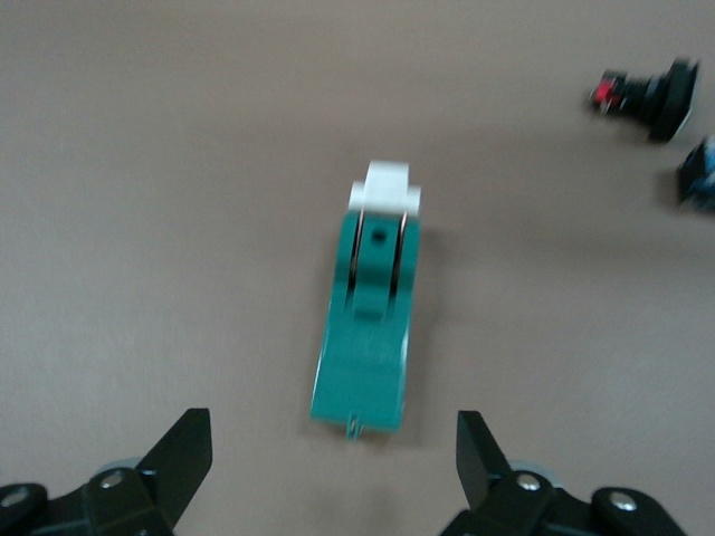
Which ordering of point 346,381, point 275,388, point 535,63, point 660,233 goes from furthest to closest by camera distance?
point 535,63, point 660,233, point 275,388, point 346,381

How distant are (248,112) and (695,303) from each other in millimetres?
324

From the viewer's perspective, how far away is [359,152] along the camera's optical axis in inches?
12.10

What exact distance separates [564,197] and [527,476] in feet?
0.761

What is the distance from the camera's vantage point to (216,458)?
21.8 centimetres

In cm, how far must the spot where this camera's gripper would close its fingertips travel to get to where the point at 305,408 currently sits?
6.8

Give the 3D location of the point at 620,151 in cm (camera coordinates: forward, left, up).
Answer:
(31.0, -18.7, 8.8)

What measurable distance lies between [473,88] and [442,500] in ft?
0.949

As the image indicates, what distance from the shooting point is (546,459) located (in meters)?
0.219

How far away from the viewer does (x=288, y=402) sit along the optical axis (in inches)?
9.07

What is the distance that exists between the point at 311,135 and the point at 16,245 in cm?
20.4

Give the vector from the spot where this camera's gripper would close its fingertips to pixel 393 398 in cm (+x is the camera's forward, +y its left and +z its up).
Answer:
(3.9, -2.6, 0.3)

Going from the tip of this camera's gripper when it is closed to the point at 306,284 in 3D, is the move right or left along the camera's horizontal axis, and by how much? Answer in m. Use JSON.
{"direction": "left", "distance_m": 0.022}

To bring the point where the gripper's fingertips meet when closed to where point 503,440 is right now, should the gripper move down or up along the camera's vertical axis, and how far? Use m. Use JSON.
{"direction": "down", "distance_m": 0.024}

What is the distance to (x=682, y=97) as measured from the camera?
29.1 cm

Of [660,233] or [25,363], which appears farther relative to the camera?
[660,233]

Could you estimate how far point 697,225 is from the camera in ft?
0.927

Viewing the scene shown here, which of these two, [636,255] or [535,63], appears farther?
[535,63]

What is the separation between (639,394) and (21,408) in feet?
1.088

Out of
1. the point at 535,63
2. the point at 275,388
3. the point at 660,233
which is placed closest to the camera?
the point at 275,388

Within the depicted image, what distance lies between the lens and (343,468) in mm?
216

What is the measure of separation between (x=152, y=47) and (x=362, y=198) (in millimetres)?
260

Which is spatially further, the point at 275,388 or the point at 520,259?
the point at 520,259

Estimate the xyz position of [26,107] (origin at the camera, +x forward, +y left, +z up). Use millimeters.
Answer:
(325, 253, 125)

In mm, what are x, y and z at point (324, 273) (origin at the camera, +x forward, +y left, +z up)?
(265, 22, 0)

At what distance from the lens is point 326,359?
211mm

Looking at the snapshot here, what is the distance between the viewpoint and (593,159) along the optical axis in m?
0.307
